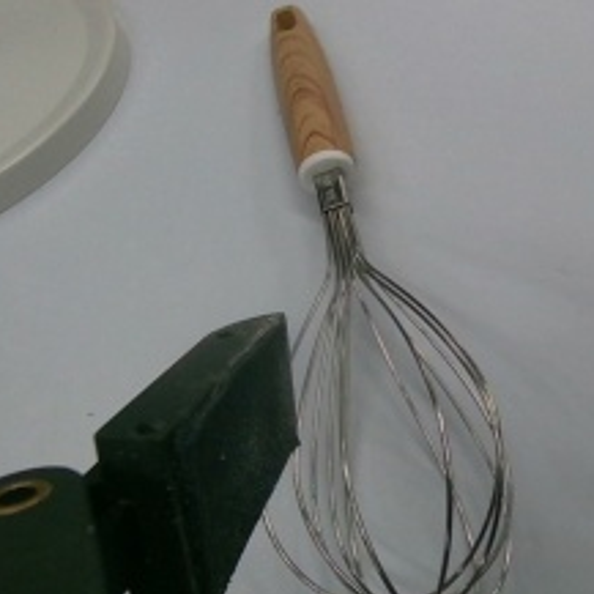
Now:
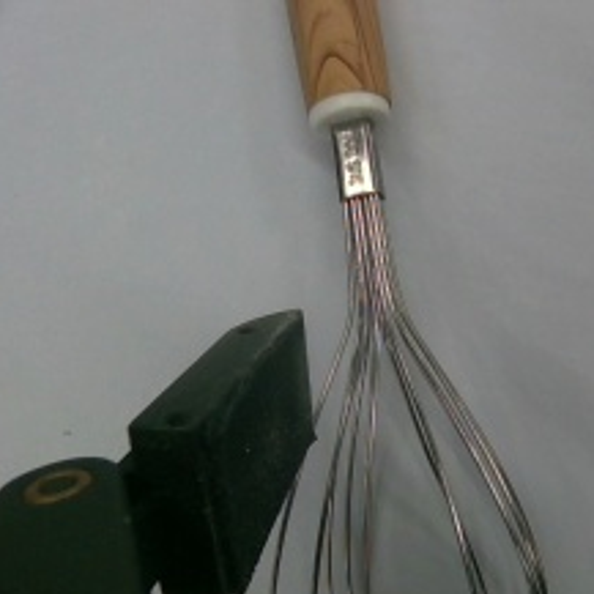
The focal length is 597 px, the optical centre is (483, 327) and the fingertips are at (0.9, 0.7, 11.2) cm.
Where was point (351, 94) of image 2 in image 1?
[326, 151]
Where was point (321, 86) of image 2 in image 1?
[306, 153]
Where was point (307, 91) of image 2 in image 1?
[297, 159]
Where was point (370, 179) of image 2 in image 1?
[343, 203]
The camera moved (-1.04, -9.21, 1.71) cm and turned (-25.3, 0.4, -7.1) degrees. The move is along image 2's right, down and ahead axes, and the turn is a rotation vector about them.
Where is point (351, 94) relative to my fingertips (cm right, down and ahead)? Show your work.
Same point in image 1: (326, 151)
Lens distortion: small
Corrected for the turn = (326, 151) rotated by (25.3, -0.4, 7.1) degrees = (324, -233)
Parallax in y = -233 - 94 = -327 px
Pixels from centre = -233 - 327 = -560 px
Depth = (focal length * move down - pixels from centre * move ahead) / parallax = (597 * (-9.21) - (-560) * 1.71) / (-327) = (-5498.37 - (-957.6)) / (-327) = -4540.77 / (-327) = 13.9 cm
Right of the camera = (x - centre x) * depth / focal length = (351 - 483) * 13.9 / 597 = -3.1 cm
Down from the camera = (y - centre y) * depth / focal length = (94 - 327) * 13.9 / 597 = -5.4 cm
From the fingertips = (right, down, depth) - fingertips = (-3.1, -5.4, 13.9) - (0.9, 0.7, 11.2) = (-4.0, -6.1, 2.7) cm
Between the fingers? no
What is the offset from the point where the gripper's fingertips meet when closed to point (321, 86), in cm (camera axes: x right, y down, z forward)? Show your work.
Same point in image 1: (306, 153)
Lens distortion: small
Corrected for the turn = (306, 153) rotated by (25.3, -0.4, 7.1) degrees = (298, -234)
Parallax in y = -234 - 86 = -320 px
Pixels from centre = -234 - 327 = -561 px
Depth = (focal length * move down - pixels from centre * move ahead) / parallax = (597 * (-9.21) - (-561) * 1.71) / (-320) = (-5498.37 - (-959.31)) / (-320) = -4539.06 / (-320) = 14.2 cm
Right of the camera = (x - centre x) * depth / focal length = (321 - 483) * 14.2 / 597 = -3.9 cm
Down from the camera = (y - centre y) * depth / focal length = (86 - 327) * 14.2 / 597 = -5.7 cm
From the fingertips = (right, down, depth) - fingertips = (-3.9, -5.7, 14.2) - (0.9, 0.7, 11.2) = (-4.8, -6.4, 3.0) cm
Between the fingers? no
